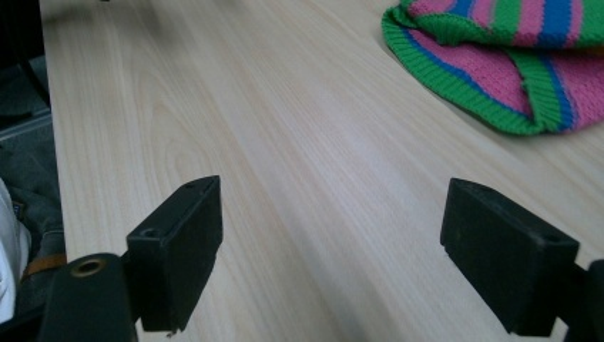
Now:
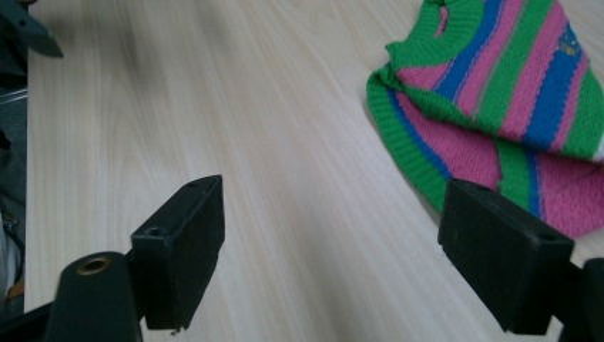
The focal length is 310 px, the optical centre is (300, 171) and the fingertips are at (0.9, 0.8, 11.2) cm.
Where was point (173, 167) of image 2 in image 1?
[203, 108]
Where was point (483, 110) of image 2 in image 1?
[498, 18]
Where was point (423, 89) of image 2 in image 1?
[437, 12]
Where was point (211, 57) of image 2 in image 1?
[227, 21]
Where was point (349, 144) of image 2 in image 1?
[373, 73]
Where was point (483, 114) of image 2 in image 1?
[498, 22]
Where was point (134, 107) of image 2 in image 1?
[157, 65]
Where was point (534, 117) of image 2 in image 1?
[547, 14]
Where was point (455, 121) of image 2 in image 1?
[472, 36]
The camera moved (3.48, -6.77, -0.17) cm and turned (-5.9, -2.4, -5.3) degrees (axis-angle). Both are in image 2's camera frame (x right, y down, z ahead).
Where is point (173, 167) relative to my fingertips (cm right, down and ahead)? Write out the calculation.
Match in image 1: (203, 108)
Lens distortion: small
Corrected for the turn = (203, 108) rotated by (5.9, 2.4, 5.3) degrees = (222, 67)
Disparity in y = 67 - 167 = -100 px
Pixels from centre = 67 - 171 = -104 px
Depth = (focal length * move down - pixels from centre * move ahead) / disparity = (310 * (-6.77) - (-104) * (-0.17)) / (-100) = (-2098.7 - 17.68) / (-100) = -2116.38 / (-100) = 21.2 cm
Right of the camera = (x - centre x) * depth / focal length = (173 - 300) * 21.2 / 310 = -8.7 cm
Down from the camera = (y - centre y) * depth / focal length = (167 - 171) * 21.2 / 310 = -0.3 cm
From the fingertips = (right, down, depth) - fingertips = (-8.7, -0.3, 21.2) - (0.9, 0.8, 11.2) = (-9.6, -1.1, 10.0) cm
Between the fingers? no
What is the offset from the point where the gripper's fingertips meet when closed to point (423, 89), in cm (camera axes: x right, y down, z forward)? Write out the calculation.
Match in image 1: (437, 12)
Lens distortion: small
Corrected for the turn = (437, 12) rotated by (5.9, 2.4, 5.3) degrees = (479, -19)
Disparity in y = -19 - 89 = -108 px
Pixels from centre = -19 - 171 = -190 px
Depth = (focal length * move down - pixels from centre * move ahead) / disparity = (310 * (-6.77) - (-190) * (-0.17)) / (-108) = (-2098.7 - 32.3) / (-108) = -2131 / (-108) = 19.7 cm
Right of the camera = (x - centre x) * depth / focal length = (423 - 300) * 19.7 / 310 = 7.8 cm
Down from the camera = (y - centre y) * depth / focal length = (89 - 171) * 19.7 / 310 = -5.2 cm
From the fingertips = (right, down, depth) - fingertips = (7.8, -5.2, 19.7) - (0.9, 0.8, 11.2) = (6.9, -6.0, 8.5) cm
Between the fingers? no
